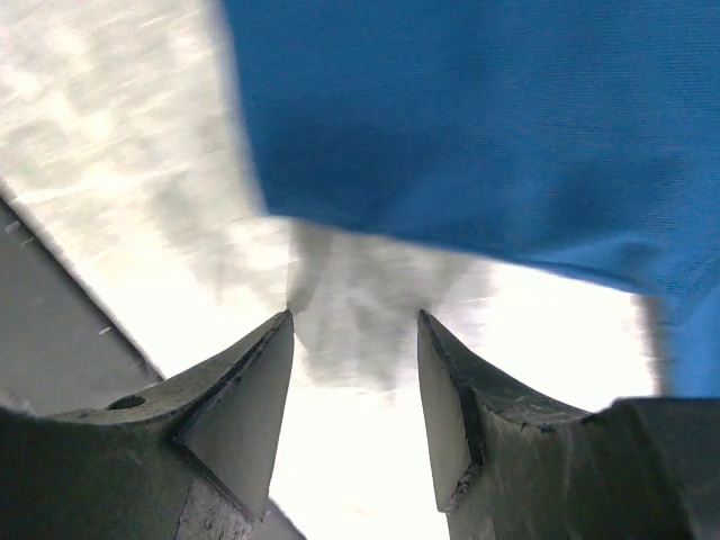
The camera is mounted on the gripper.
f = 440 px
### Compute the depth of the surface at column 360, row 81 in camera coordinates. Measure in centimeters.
Maybe 9.8 cm.

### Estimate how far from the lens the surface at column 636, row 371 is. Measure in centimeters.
About 15.5 cm from the camera.

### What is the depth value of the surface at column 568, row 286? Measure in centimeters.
About 13.5 cm from the camera.

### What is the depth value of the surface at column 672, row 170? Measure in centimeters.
Maybe 10.6 cm.

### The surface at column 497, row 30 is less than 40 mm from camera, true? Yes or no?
no

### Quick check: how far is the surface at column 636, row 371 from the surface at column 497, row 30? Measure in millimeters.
I'd say 128 mm.

